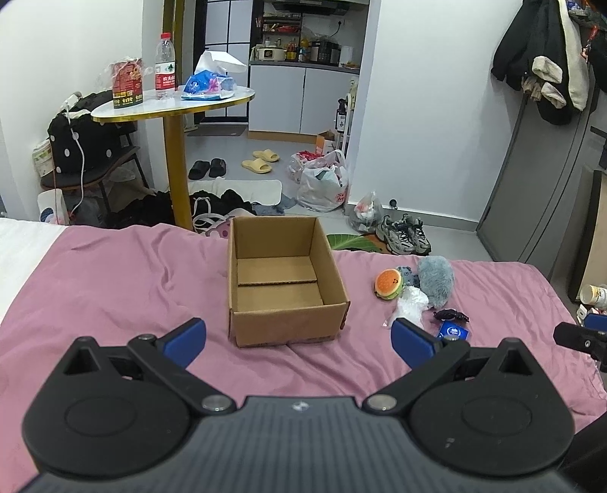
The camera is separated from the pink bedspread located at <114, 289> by 449 millimeters.
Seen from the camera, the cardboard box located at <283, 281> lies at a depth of 500 millimeters.
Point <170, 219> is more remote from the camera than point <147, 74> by 540 millimeters.
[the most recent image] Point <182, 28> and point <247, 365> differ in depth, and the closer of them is point <247, 365>.
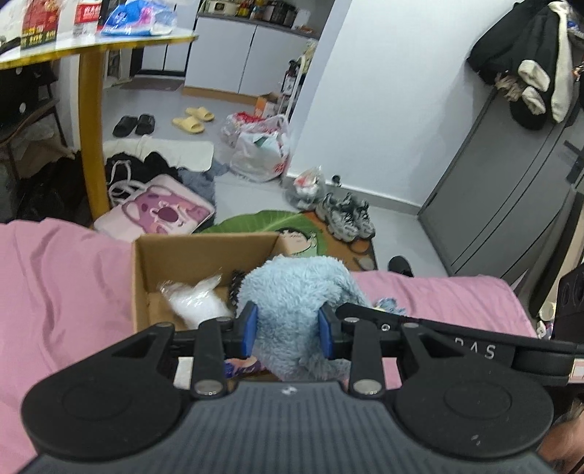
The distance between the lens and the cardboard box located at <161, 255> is 250 millimeters.
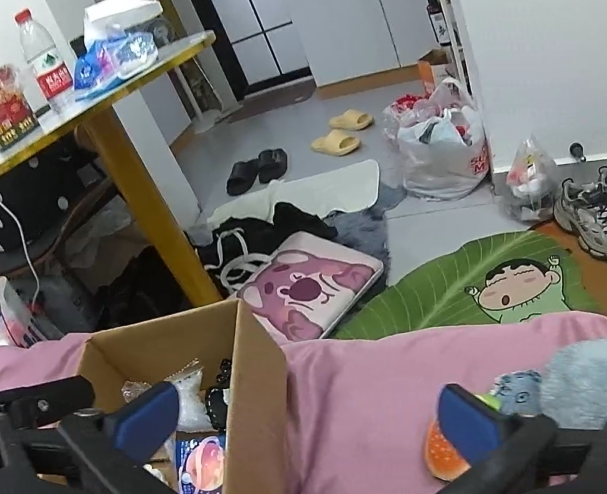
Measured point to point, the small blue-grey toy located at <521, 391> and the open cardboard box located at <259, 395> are 180 millimeters apart.
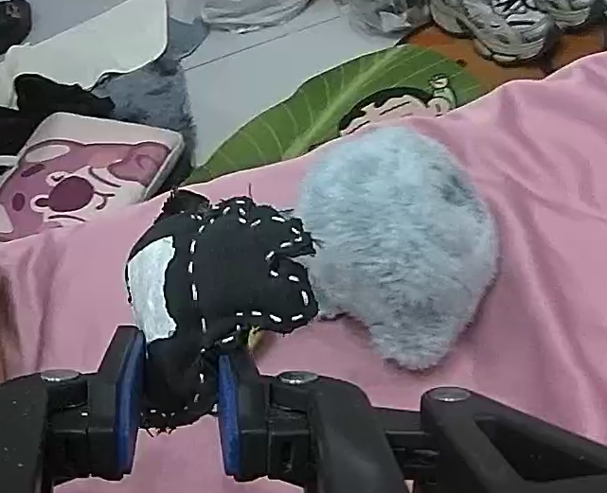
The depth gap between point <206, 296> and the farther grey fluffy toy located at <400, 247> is 136 millimeters.
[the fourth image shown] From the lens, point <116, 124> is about 1159 millimeters away.
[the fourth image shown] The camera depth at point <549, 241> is 316 millimeters.
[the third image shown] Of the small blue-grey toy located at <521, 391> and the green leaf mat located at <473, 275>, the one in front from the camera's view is the small blue-grey toy.
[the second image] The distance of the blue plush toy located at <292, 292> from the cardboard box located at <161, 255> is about 167 millimeters.
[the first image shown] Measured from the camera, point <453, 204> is 1509 millimeters away.
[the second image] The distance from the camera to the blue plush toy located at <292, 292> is 143 millimeters.
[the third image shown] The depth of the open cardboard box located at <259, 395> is 283 millimeters.
